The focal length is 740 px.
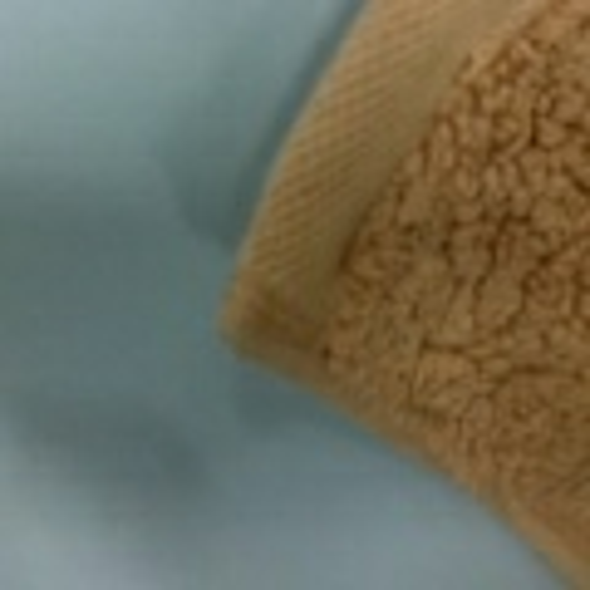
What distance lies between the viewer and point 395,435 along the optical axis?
0.097m

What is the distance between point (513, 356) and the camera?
9.2 cm

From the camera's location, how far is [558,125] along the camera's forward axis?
0.084 m

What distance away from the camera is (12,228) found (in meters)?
0.090

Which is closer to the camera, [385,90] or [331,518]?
[385,90]

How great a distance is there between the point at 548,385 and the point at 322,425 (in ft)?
0.099

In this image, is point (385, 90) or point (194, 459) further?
point (194, 459)

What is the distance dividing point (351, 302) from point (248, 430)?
0.027 m

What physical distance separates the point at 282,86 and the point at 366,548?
0.067m

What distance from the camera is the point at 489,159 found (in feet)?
0.276

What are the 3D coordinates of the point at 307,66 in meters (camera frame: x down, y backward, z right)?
(-0.028, -0.084, -0.001)

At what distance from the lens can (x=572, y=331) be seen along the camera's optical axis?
0.299 feet

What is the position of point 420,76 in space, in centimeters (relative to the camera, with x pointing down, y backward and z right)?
(-2.6, -7.9, 1.1)

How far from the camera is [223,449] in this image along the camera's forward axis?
10.3 centimetres

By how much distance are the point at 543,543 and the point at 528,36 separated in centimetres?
6.9

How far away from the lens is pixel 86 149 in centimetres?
8.7

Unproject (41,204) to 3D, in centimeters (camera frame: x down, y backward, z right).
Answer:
(-1.4, -8.9, -3.3)

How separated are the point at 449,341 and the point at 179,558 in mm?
51

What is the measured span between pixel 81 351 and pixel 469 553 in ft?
0.212

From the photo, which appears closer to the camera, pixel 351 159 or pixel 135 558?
pixel 351 159

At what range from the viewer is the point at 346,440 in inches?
4.11
